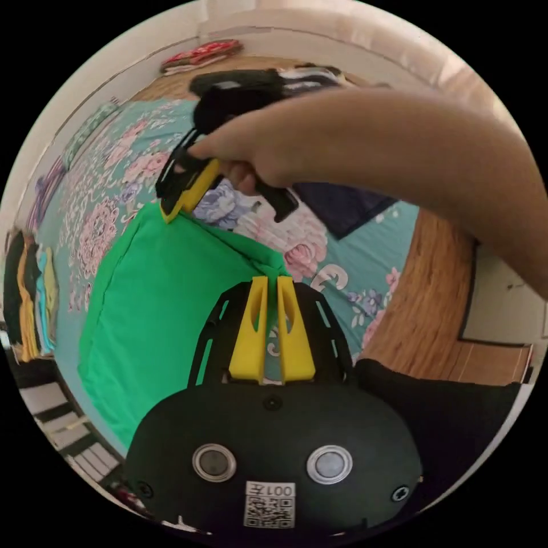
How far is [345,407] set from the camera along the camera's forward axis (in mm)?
43

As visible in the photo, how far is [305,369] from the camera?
0.064m

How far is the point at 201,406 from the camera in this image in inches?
1.69

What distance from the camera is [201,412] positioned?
4.1cm

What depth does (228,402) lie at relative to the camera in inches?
1.79

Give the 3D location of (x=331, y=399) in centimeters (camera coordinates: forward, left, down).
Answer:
(4.6, -2.0, 4.3)

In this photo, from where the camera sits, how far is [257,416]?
42 millimetres

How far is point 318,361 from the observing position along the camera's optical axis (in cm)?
6.6

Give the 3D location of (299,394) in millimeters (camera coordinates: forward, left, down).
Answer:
(49, -9, 41)

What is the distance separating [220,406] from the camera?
0.144 feet

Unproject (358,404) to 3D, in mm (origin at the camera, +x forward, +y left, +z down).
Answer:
(44, -30, 46)

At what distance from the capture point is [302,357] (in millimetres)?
68
